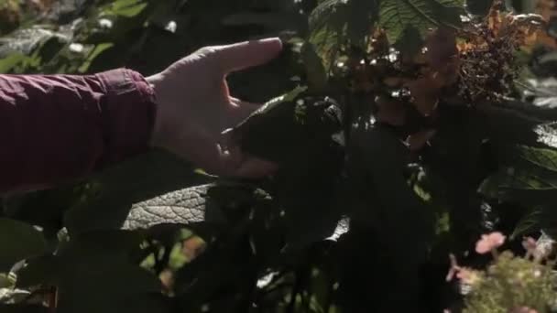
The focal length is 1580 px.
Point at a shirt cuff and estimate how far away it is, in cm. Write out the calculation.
Pixel: (125, 113)
Opposite edges: (125, 158), (126, 69)
Apparent size = sqrt((126 - 125)^2 + (158 - 69)^2) = 89 px
Real size ≈ 8.6 cm
Depth = focal length * real size / apparent size = 1580 * 8.6 / 89 = 152.7 cm
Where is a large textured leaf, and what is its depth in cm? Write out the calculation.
Pixel: (175, 210)
Opposite edges: (125, 219), (215, 203)
Apparent size = sqrt((215 - 125)^2 + (219 - 203)^2) = 91 px
Real size ≈ 8.3 cm
Depth = focal length * real size / apparent size = 1580 * 8.3 / 91 = 144.1 cm
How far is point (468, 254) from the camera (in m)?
1.545
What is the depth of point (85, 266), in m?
1.459
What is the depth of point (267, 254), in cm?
158.2
